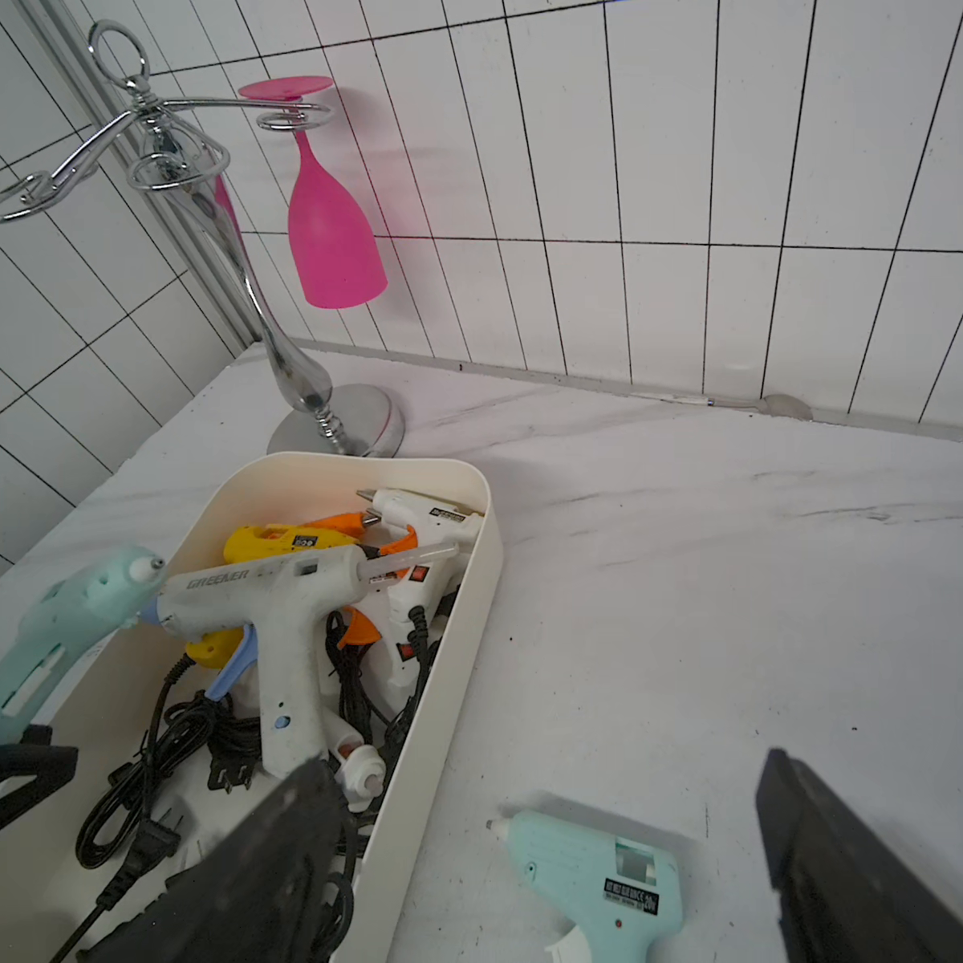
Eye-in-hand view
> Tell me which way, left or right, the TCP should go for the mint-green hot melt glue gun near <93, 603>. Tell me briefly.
From what I can see, left.
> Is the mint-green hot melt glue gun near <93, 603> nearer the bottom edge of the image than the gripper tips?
No.
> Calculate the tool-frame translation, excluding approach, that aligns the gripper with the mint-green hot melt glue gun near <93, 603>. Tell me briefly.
Move 21.6 cm left and 7.2 cm down.
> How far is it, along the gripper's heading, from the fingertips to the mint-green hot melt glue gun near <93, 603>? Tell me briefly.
13.6 cm or so.
